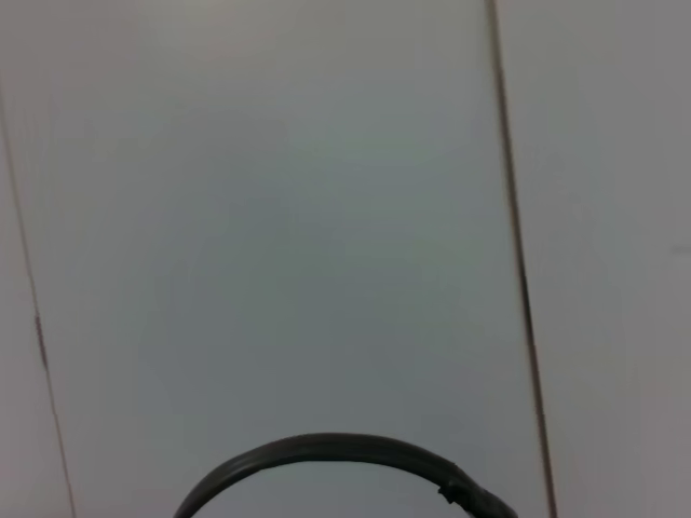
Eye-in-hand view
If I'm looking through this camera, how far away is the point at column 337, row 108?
About 408 mm from the camera.
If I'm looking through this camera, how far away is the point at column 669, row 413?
About 355 mm from the camera.
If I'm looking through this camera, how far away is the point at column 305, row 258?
About 433 mm from the camera.
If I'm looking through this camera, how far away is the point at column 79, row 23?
About 480 mm from the camera.
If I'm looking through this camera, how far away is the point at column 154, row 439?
About 510 mm from the camera.
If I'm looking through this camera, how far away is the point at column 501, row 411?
About 395 mm from the camera.
